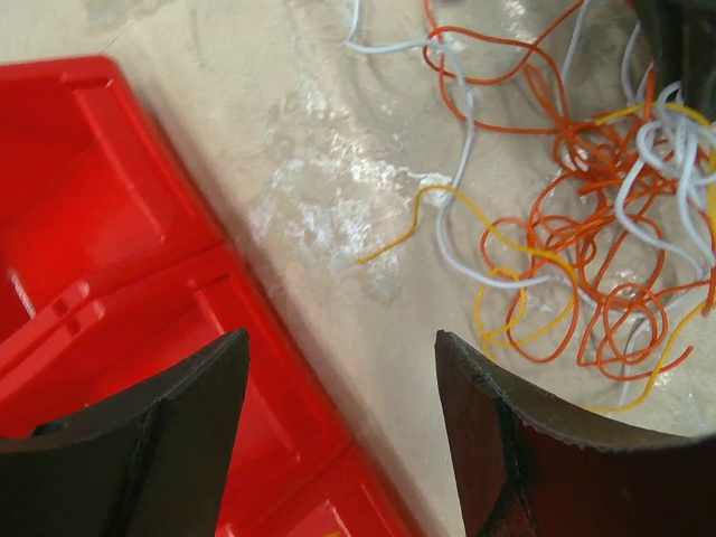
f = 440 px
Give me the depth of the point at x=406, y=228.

~22.7 centimeters

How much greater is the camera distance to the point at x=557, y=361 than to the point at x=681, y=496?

~17.3 centimeters

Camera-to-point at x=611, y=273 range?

~20.4 centimeters

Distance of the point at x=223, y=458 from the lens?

~12.0 centimeters

